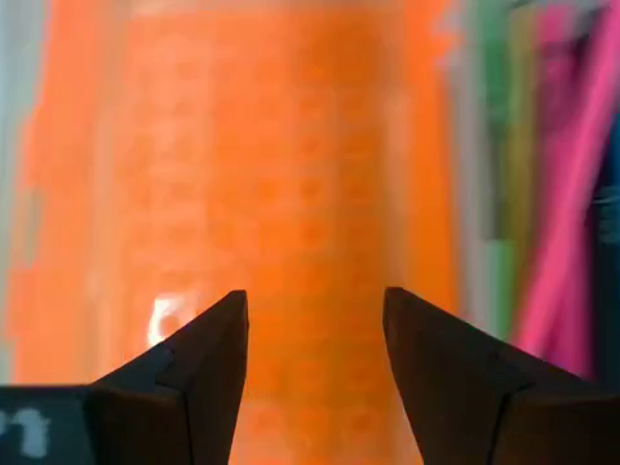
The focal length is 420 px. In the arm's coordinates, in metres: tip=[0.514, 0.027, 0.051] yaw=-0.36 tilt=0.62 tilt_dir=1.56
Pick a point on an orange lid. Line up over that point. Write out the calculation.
Orange lid: pixel (292, 258)
Going straight down, the gripper lands at: (338, 315)
Error right in the image ~ -0.017 m
Error up in the image ~ 0.022 m
Image right, in the arm's axes = (cos(yaw), sin(yaw)) = (cos(-0.36), sin(-0.36)) = (0.936, -0.352)
Image up, in the arm's axes = (-sin(yaw), cos(yaw)) = (0.352, 0.936)
Move = error right * image right + error up * image up = -0.017 * (0.936, -0.352) + 0.022 * (0.352, 0.936) = (-0.008, 0.027) m
Goal = tip + move = (0.514, 0.027) + (-0.008, 0.027) = (0.506, 0.054) m
Distance to move = sqrt((-0.008)**2 + 0.027**2) = 0.028 m
Already lined up (within 0.02 m)? 0.028 >= 0.02, so no
